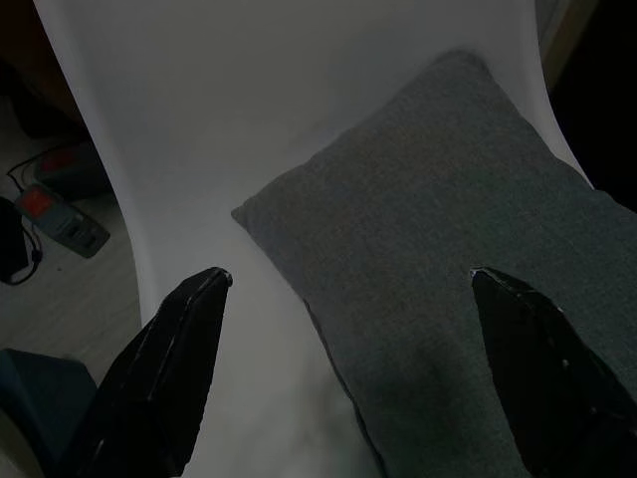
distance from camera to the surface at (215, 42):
341 mm.
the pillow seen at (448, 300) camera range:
272 mm.
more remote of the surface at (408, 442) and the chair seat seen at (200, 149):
The chair seat seen at (200, 149).
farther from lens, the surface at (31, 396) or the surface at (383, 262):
The surface at (31, 396).
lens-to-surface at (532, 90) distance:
386 mm.
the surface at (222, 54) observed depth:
348 mm.
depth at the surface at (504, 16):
349 mm.
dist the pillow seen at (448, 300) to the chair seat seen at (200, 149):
266 mm.
